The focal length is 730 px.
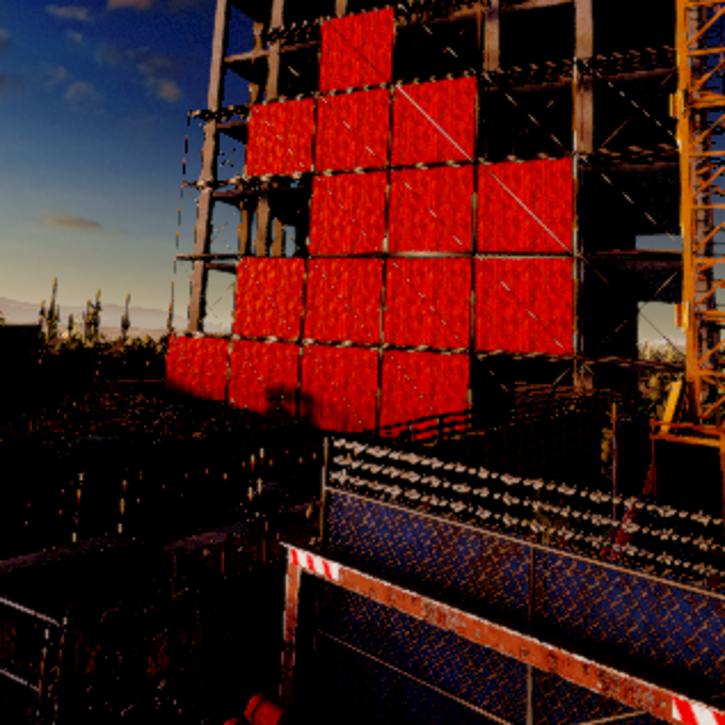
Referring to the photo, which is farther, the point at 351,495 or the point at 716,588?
the point at 351,495

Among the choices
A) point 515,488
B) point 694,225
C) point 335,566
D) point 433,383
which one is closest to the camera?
point 335,566

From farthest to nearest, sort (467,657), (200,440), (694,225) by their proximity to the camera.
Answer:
(200,440) → (694,225) → (467,657)

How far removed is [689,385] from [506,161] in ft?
52.3

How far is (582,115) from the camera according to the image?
99.8ft

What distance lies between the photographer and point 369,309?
32891 millimetres

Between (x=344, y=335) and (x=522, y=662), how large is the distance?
28.3 metres

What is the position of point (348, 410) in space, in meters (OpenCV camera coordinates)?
(-0.70, 1.86, 33.29)

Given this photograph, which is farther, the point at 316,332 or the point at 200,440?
the point at 316,332

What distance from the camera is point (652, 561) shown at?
9.53 m

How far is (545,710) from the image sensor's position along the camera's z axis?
17.3ft

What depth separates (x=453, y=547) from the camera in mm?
5759

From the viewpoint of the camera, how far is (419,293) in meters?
31.8

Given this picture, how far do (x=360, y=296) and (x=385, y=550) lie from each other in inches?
1073

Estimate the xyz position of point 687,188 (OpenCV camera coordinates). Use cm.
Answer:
(751, -415, 1742)

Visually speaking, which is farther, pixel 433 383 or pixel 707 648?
pixel 433 383

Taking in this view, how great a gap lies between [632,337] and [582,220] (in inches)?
668

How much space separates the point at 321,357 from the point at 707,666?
29.6 meters

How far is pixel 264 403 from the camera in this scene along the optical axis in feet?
115

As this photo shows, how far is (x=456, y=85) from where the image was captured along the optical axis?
31.2m

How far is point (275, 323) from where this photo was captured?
115 feet

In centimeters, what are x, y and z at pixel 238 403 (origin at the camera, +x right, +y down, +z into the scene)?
(-600, 177, 3578)

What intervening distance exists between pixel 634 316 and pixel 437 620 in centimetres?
4315
